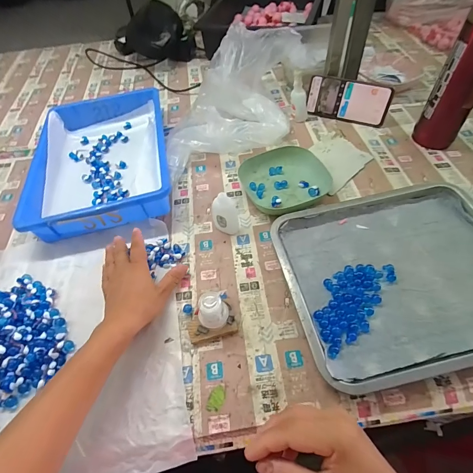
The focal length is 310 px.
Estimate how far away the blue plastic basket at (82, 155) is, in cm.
60.3
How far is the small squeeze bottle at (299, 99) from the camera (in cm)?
64.5
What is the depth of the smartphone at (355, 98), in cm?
63.9
